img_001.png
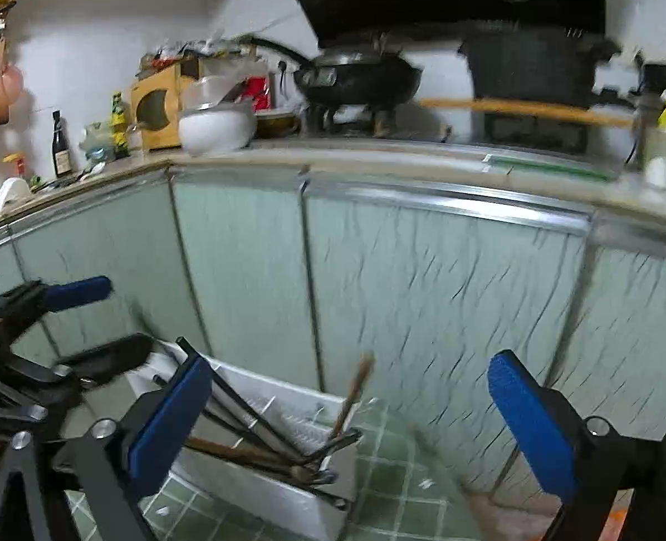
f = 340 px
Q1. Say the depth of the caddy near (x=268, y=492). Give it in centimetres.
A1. approximately 23.3 cm

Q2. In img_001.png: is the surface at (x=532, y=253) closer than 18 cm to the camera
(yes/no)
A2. no

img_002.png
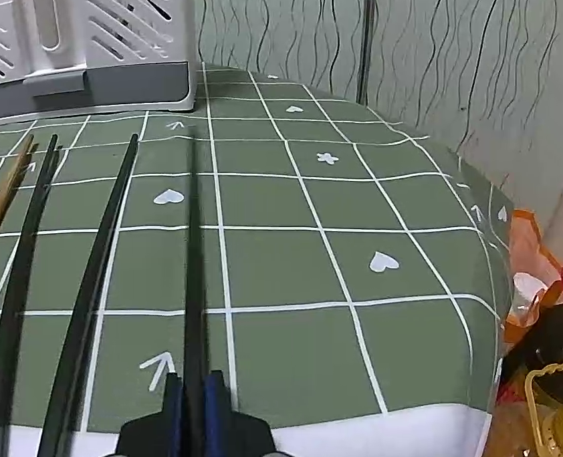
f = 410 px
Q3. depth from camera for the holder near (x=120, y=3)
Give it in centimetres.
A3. approximately 25.5 cm

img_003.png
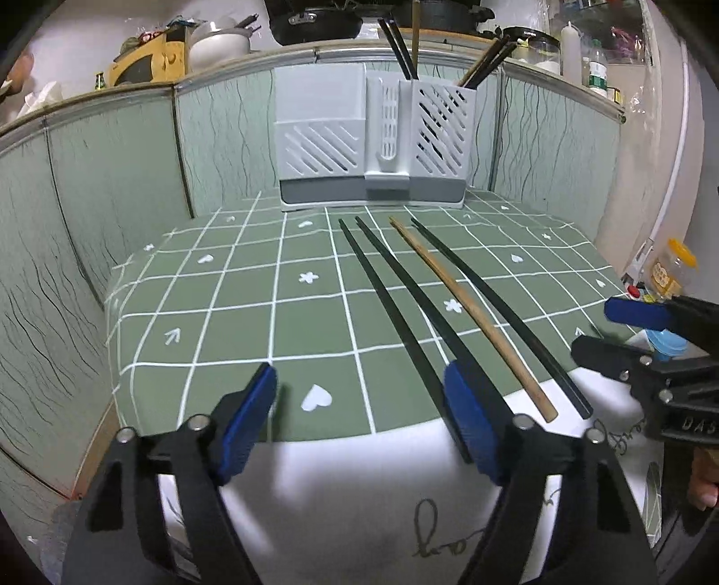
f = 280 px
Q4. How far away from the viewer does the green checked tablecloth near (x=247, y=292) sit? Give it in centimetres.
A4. approximately 19.3 cm

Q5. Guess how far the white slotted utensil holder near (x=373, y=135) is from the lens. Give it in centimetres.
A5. approximately 28.0 cm

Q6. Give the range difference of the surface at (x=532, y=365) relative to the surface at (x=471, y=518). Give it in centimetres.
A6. approximately 6.2 cm

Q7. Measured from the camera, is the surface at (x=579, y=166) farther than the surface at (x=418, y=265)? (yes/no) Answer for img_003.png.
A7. yes

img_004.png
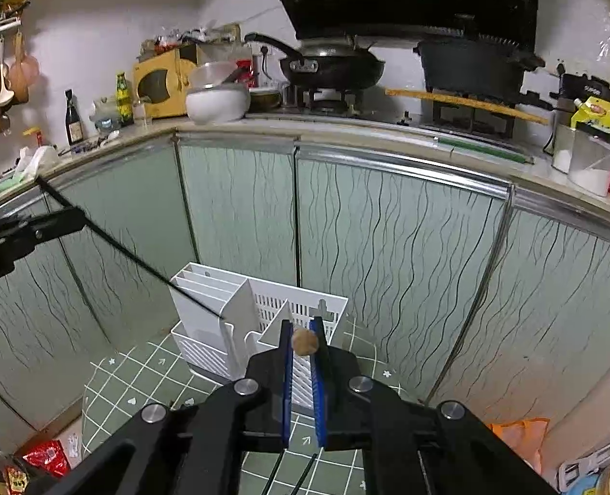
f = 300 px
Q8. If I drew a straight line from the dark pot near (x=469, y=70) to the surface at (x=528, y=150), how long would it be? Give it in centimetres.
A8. approximately 25.3 cm

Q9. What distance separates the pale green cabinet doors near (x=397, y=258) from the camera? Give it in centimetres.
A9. approximately 61.0 cm

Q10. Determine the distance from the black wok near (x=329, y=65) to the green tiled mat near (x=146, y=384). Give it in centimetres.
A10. approximately 83.6 cm

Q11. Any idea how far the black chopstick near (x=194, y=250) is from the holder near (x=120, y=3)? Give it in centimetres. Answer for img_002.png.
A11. approximately 21.0 cm

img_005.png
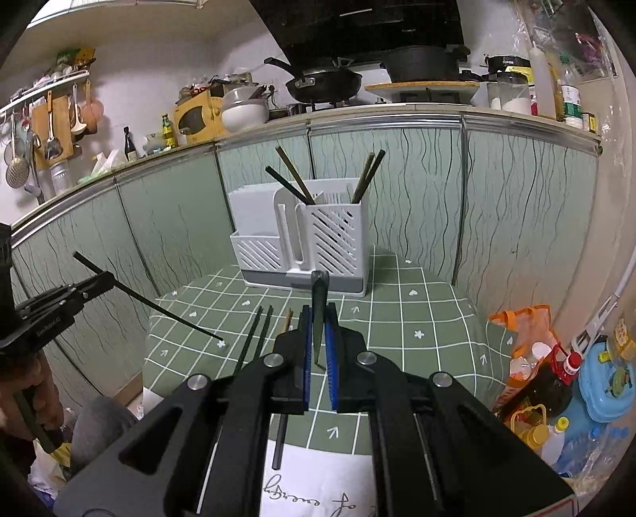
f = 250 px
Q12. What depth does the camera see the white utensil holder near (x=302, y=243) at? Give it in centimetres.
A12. approximately 39.5 cm

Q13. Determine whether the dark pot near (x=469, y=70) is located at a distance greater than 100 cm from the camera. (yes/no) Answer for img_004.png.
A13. no

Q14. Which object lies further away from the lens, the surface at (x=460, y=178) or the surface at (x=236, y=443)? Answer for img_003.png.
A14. the surface at (x=460, y=178)

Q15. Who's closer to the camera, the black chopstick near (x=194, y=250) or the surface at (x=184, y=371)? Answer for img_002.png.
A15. the surface at (x=184, y=371)

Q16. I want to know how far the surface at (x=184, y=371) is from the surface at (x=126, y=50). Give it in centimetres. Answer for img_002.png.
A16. approximately 25.1 cm

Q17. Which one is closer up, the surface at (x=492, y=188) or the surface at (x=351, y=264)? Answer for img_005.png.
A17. the surface at (x=351, y=264)

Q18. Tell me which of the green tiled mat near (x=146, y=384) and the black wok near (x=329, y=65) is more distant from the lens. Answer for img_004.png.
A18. the black wok

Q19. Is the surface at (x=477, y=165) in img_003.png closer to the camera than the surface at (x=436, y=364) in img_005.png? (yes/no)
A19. no

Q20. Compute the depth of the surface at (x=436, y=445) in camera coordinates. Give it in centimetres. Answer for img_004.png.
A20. approximately 5.9 cm

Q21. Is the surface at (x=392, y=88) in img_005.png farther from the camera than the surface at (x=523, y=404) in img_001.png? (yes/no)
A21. yes

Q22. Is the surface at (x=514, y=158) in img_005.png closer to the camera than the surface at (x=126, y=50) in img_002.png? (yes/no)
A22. no

